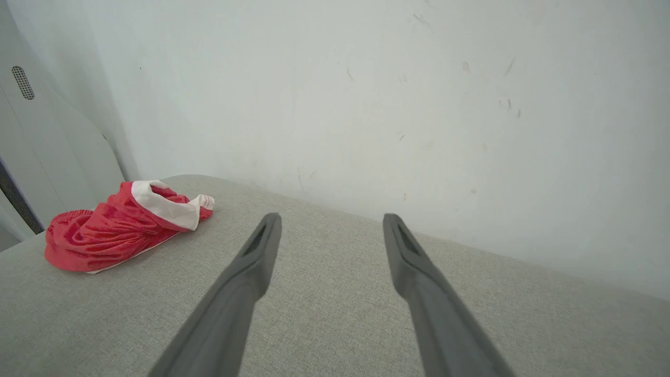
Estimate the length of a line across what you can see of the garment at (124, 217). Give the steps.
True span ≈ 8.5 cm
Opposite edges: (114, 194), (141, 253)
Span in pixels = √((141 - 114)² + (253 - 194)²) = 65 px
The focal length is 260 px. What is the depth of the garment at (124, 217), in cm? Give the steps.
Depth = focal length × true span / span in pixels = 260 × 8.5 / 65 = 34.0 cm
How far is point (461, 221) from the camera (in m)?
0.529
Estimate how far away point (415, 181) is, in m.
0.534
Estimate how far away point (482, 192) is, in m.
0.487
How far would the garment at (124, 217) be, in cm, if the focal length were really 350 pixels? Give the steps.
Depth = focal length × true span / span in pixels = 350 × 8.5 / 65 = 45.8 cm
